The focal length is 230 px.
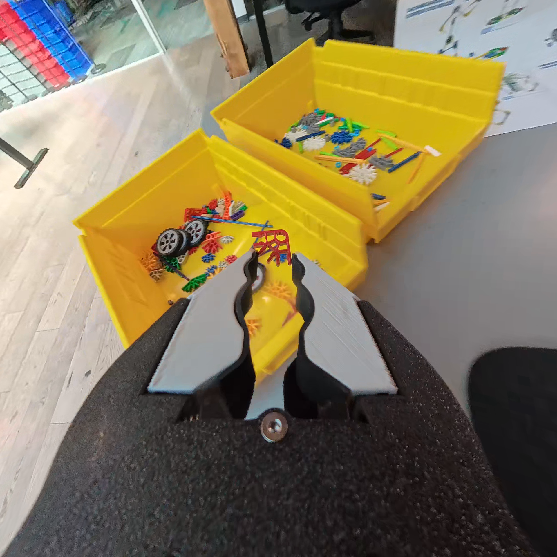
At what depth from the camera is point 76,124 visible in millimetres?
2584

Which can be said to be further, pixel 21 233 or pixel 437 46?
pixel 21 233

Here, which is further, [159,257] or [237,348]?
[159,257]

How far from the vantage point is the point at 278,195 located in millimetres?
267

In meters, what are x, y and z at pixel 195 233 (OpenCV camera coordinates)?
(-0.126, -0.069, 0.354)

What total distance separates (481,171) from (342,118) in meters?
0.23

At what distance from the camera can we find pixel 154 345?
2.97 inches

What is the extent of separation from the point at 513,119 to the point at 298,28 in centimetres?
302.6

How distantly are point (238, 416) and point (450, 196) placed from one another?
0.36m

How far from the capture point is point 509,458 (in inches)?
6.71

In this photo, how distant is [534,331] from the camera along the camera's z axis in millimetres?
216

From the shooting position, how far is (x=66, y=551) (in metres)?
0.04

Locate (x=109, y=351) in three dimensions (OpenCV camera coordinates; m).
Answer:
(-0.813, 0.350, 1.124)

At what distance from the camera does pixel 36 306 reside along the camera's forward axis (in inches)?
54.87

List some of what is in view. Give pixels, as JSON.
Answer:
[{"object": "red lattice connector", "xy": [272, 244]}]

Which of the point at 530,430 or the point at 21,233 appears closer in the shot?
the point at 530,430

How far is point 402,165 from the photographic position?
33.7 cm

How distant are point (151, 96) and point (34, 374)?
2.70 metres
